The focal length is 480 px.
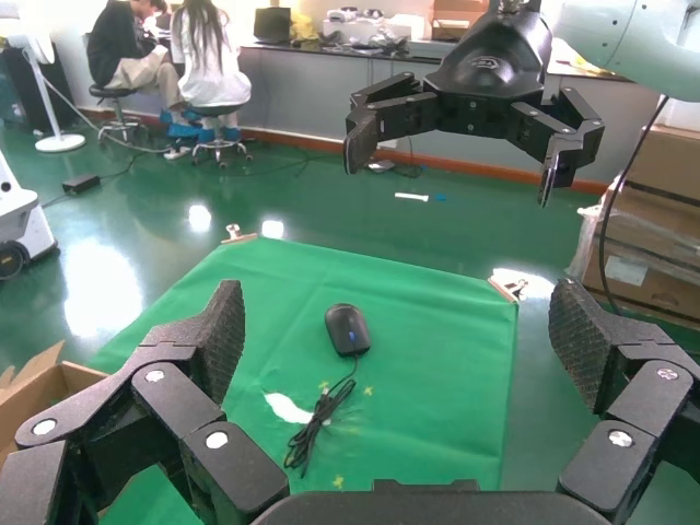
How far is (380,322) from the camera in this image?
2.592 feet

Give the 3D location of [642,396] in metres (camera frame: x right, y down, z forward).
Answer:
(0.059, 0.027, 0.092)

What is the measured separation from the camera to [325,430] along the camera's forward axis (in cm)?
60.5

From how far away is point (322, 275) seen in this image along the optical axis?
898 mm

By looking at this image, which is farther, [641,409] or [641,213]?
[641,213]

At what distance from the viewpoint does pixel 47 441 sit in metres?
0.089

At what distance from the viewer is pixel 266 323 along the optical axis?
781mm

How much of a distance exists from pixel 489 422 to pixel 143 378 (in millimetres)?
596

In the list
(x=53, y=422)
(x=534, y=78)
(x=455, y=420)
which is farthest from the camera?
(x=455, y=420)

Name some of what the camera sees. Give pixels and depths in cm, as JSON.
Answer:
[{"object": "mouse", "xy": [347, 329], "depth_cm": 73.0}]

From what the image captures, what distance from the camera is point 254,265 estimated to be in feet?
3.020

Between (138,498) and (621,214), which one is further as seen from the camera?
(621,214)

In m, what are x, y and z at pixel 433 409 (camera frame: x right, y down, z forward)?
(0.114, 0.200, 0.640)

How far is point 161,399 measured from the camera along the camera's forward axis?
98 millimetres

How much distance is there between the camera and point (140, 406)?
10.4 centimetres

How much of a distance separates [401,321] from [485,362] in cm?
15.3

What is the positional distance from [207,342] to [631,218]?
0.942 meters
